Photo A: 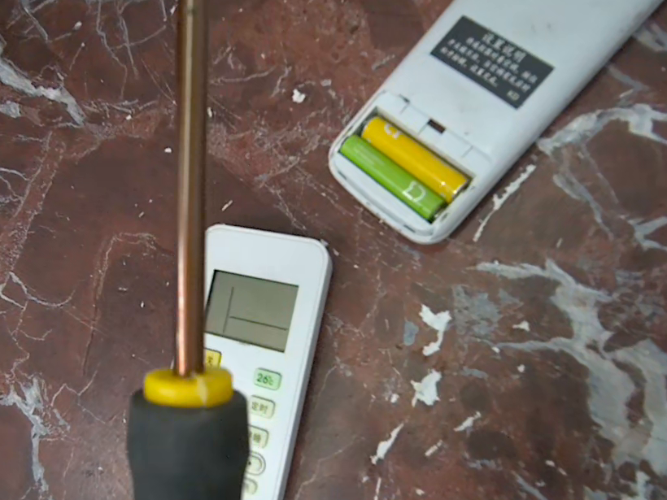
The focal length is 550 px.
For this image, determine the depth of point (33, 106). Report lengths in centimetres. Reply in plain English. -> It's roughly 28.0 centimeters from the lens.
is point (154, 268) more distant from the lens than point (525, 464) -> Yes.
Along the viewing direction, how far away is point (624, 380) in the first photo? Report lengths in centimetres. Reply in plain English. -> That's 21.0 centimeters.
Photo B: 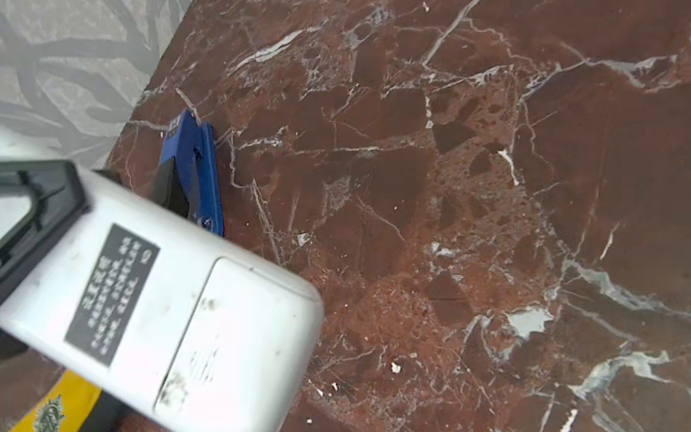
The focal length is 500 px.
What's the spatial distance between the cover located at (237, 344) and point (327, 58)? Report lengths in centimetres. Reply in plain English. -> My estimate is 36.0 centimeters.
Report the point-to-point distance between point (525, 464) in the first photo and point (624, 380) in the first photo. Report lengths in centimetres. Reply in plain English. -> 4.0 centimeters or so.
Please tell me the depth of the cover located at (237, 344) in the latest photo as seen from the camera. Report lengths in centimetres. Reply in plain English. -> That's 14.2 centimeters.
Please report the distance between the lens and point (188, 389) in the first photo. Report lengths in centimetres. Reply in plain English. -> That's 7.5 centimeters.
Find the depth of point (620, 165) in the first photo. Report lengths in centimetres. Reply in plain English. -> Somewhere near 22.7 centimeters.
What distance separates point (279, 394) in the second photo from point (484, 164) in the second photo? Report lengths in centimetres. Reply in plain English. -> approx 22.4 centimeters
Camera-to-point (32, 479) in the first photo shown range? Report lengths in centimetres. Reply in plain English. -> 22.9 centimeters from the camera.
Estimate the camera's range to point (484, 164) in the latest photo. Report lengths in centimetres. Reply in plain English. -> Estimated at 32.4 centimeters.
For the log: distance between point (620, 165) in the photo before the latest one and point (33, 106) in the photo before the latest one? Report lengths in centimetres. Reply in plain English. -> Approximately 26.9 centimeters.
